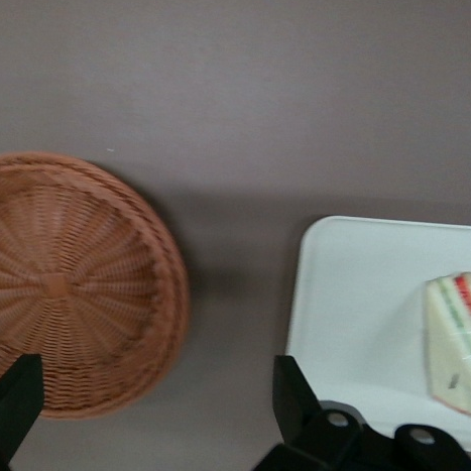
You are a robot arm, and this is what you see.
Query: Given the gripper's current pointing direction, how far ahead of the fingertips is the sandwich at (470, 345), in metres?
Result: 0.201 m
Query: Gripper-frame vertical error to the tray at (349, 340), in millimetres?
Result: down by 113 mm
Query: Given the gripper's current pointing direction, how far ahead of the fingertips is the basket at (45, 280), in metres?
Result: 0.275 m
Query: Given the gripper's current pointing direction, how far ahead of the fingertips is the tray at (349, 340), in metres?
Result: 0.262 m
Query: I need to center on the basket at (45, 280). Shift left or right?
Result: left
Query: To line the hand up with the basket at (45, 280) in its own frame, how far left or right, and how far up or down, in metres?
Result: left by 0.150 m, down by 0.046 m
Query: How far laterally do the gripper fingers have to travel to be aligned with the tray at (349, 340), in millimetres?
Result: right by 194 mm
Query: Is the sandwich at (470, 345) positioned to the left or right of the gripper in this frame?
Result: right
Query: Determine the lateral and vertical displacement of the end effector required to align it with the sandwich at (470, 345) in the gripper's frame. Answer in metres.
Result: right by 0.286 m, down by 0.090 m
